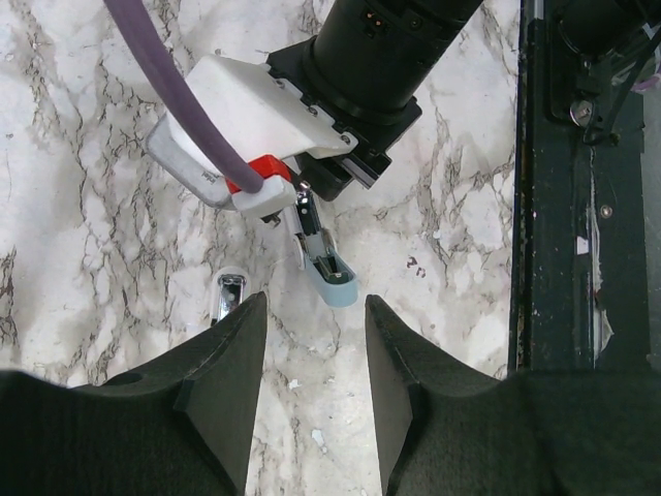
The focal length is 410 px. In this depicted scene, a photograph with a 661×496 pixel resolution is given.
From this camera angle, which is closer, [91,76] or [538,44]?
[91,76]

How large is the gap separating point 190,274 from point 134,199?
0.221 ft

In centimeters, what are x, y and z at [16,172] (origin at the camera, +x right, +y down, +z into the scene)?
(-22.0, -5.6, 27.7)

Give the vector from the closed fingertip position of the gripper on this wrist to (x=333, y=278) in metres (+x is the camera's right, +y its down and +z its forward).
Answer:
(0.006, -0.003, 0.100)

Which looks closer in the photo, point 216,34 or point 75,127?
point 75,127

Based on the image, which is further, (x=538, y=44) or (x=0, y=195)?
(x=538, y=44)

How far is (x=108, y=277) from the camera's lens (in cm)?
28.0

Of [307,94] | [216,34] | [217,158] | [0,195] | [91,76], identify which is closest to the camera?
[217,158]

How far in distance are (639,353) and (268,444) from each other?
337 millimetres

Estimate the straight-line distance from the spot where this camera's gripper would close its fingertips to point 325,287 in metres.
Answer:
0.098

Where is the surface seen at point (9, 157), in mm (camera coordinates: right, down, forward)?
(-225, -66, 278)

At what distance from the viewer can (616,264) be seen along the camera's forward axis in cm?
37.4

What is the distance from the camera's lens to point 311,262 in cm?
27.9

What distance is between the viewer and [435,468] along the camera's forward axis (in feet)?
0.197

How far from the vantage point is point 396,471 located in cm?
8.2

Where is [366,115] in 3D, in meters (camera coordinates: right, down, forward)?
(0.016, -0.068, 0.199)

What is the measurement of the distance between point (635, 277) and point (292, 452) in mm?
347

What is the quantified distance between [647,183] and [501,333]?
22.6 centimetres

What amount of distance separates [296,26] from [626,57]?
1.085 feet

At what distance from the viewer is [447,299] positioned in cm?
33.4

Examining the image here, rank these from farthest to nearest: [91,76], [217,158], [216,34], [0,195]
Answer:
[216,34] > [91,76] > [0,195] > [217,158]

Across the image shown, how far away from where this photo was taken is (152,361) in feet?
0.287

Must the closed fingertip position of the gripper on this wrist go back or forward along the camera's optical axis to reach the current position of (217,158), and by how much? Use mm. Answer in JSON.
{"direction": "back", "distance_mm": 28}

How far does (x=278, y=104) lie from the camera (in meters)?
0.156

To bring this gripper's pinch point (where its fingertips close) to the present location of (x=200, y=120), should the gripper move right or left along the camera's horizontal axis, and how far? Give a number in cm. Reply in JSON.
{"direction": "left", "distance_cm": 2.9}

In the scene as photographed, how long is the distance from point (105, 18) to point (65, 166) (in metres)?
0.123

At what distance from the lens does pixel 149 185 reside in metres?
0.296
